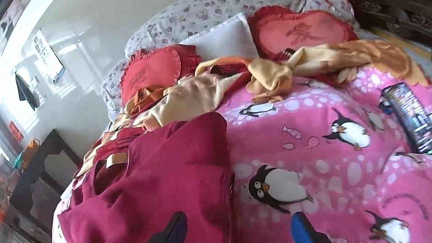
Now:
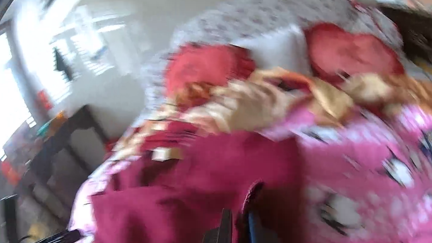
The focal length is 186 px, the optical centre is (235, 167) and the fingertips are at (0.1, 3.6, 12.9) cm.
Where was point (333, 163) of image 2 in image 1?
[269, 136]
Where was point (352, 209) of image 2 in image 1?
[296, 182]
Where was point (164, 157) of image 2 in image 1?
[110, 163]
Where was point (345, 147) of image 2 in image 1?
[283, 118]
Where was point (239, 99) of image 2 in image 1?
[176, 93]
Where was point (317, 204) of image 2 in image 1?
[250, 183]
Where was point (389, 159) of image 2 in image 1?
[338, 122]
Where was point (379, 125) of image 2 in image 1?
[326, 90]
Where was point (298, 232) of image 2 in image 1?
[233, 217]
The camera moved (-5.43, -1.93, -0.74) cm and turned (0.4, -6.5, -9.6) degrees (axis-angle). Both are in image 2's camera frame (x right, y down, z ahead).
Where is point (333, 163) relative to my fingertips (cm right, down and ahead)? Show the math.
Match in image 1: (269, 136)
Lens distortion: too large to triangulate
Depth ≈ 20.8 cm
Right of the camera ≈ 12.1 cm
Down from the camera ≈ -0.5 cm
Offset = (right, down, depth) − fingertips = (12.1, -0.5, 20.8) − (0.1, 3.6, 12.9) = (12.0, -4.1, 7.9) cm
Between the fingers? no
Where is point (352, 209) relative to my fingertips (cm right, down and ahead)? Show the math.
Match in image 1: (296, 182)
Lens distortion: too large to triangulate
Depth ≈ 16.2 cm
Right of the camera ≈ 12.2 cm
Down from the camera ≈ 4.4 cm
Offset = (right, down, depth) − fingertips = (12.2, 4.4, 16.2) − (0.1, 3.6, 12.9) = (12.1, 0.8, 3.3) cm
Between the fingers? no
